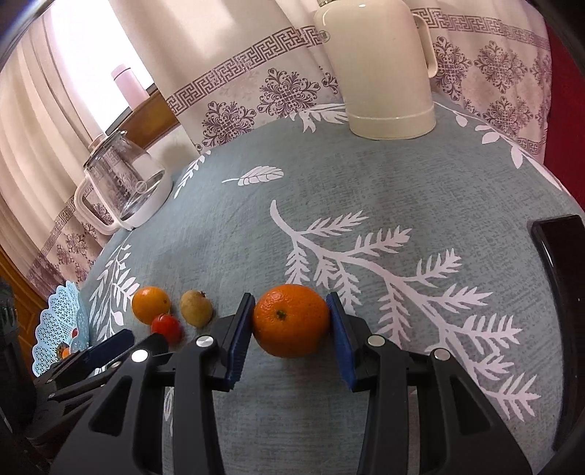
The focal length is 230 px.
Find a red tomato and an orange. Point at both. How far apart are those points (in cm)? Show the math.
Red tomato: at (165, 323), depth ≈ 15.3 cm
Orange: at (291, 315), depth ≈ 9.8 cm
Gap across the image ≈ 10.7 cm
Depth gap = 15.3 - 9.8 = 5.5 cm
Distance = √(gap across the image² + depth gap²) = √(10.7² + 5.5²) = 12.0 cm
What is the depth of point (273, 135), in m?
0.35
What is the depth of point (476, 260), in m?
0.11
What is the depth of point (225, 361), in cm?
7.0
